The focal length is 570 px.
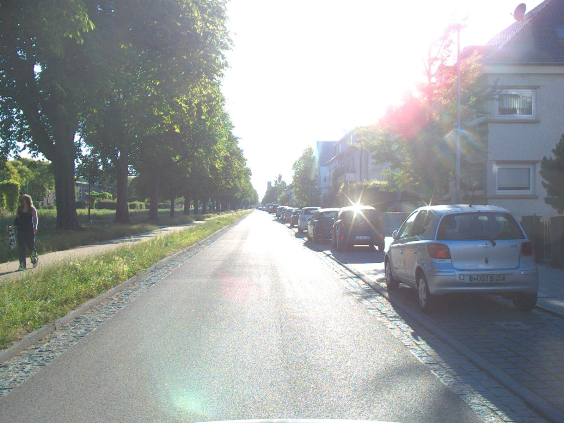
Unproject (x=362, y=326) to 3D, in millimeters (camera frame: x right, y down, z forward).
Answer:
(1033, 1411, 7330)

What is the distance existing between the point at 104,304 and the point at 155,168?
36.9 meters

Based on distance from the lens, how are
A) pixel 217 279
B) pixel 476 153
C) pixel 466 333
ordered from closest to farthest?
pixel 466 333
pixel 217 279
pixel 476 153

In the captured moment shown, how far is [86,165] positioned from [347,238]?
2491 centimetres

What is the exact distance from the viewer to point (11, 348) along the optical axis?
593cm

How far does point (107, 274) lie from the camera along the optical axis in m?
11.0

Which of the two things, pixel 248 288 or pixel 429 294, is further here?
pixel 248 288

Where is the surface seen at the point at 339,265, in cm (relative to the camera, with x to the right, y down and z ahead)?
(149, 132, 1460)

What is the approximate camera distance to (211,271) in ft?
42.3

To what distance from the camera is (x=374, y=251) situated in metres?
18.8

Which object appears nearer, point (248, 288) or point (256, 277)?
point (248, 288)

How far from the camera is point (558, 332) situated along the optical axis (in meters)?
6.82

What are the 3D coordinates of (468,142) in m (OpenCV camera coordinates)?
(7.35, -2.60, 22.53)

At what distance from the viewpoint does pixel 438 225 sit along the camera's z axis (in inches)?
325

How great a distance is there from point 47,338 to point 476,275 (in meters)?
5.52

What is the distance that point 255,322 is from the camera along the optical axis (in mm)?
7368

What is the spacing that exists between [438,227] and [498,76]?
1842 cm

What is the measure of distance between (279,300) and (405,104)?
1604 cm

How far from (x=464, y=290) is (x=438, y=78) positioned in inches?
710

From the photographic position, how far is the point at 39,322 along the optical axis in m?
6.95

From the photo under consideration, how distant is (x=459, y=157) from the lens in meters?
23.5

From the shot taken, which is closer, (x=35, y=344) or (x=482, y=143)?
(x=35, y=344)

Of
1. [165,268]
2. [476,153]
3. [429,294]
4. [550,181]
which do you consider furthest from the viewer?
[476,153]
